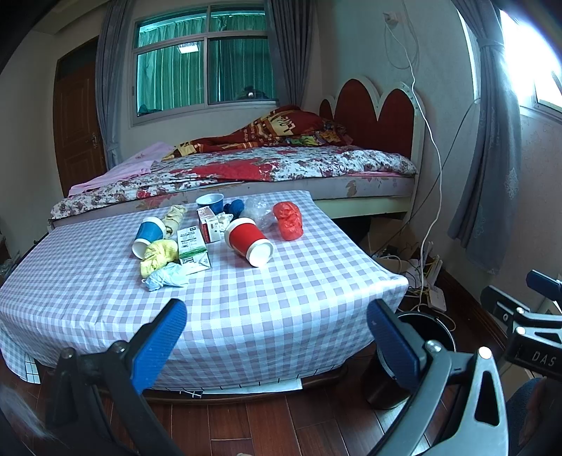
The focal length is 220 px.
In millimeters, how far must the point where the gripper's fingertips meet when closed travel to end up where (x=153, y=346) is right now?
77

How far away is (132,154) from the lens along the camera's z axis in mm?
1763

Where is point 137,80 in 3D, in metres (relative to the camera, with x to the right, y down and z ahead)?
(-1.459, -1.693, 1.460)

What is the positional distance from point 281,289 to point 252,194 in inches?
21.51

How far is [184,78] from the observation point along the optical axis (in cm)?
162.5

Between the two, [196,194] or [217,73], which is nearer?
[196,194]

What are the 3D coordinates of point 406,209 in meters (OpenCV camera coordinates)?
(0.741, -0.166, 1.036)

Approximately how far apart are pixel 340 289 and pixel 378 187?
78.7cm

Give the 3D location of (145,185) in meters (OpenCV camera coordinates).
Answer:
(-0.502, -0.211, 0.718)

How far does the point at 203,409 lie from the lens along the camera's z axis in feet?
1.520

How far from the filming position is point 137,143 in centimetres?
174.2

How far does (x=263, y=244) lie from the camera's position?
36.6 centimetres

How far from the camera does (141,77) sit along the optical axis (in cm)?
148.0

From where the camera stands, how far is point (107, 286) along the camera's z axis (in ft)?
1.068

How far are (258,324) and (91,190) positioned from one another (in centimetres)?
100.3

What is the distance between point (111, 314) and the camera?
269 mm

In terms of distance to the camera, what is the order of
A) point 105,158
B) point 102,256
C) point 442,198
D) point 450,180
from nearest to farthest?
1. point 102,256
2. point 450,180
3. point 442,198
4. point 105,158

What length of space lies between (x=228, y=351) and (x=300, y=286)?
0.497 feet

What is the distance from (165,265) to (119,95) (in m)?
2.310

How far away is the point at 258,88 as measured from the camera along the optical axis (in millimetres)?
1911

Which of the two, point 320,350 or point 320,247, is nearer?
point 320,350

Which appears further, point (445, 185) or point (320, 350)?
point (445, 185)

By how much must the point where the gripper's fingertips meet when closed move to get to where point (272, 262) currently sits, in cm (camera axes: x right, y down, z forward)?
(-0.3, 0.9, 26.4)

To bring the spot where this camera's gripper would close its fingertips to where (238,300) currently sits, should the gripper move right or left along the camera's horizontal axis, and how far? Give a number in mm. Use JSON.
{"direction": "left", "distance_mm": 53}

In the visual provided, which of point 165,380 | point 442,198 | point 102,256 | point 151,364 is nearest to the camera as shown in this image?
point 151,364

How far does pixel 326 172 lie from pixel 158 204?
2.234 ft

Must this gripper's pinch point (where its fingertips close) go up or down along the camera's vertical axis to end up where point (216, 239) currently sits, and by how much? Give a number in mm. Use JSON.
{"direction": "up", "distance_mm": 33}
